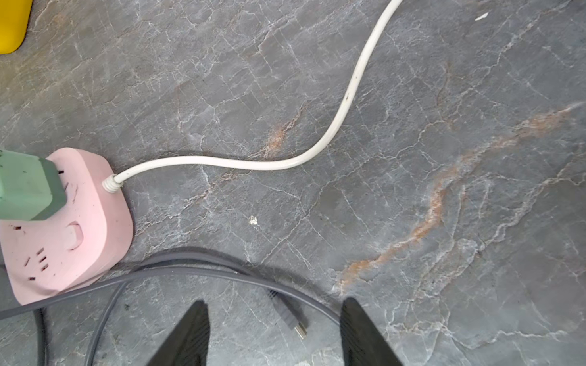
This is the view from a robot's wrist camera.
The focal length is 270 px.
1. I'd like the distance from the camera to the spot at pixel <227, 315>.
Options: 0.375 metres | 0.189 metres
0.189 metres
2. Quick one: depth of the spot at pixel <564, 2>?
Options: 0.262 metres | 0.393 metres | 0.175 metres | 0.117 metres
0.175 metres
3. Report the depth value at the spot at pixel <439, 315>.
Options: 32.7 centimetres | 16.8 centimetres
16.8 centimetres
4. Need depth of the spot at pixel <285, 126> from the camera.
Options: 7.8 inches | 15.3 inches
7.8 inches
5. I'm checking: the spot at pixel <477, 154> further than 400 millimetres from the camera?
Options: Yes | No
No
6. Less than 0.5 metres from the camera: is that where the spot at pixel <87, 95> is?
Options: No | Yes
Yes
